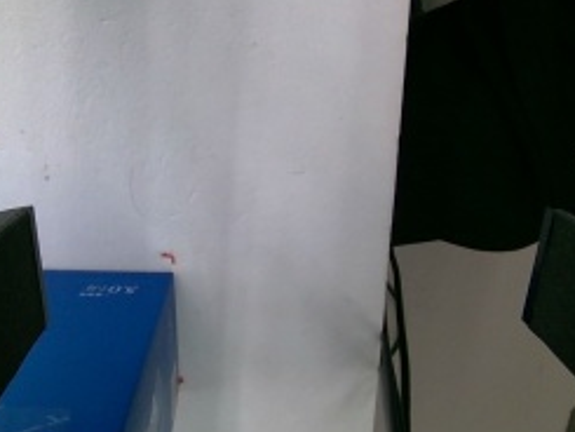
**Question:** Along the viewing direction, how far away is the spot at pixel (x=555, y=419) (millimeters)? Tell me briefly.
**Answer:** Maybe 1147 mm.

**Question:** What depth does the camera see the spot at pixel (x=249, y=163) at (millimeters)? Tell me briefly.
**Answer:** Approximately 321 mm.

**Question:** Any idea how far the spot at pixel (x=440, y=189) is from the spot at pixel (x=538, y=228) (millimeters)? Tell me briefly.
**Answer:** Roughly 83 mm in a straight line.

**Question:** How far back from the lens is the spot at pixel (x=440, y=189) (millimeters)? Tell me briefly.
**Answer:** 417 mm, roughly.

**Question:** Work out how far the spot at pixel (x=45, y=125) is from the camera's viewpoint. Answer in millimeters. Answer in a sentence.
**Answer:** I'd say 302 mm.

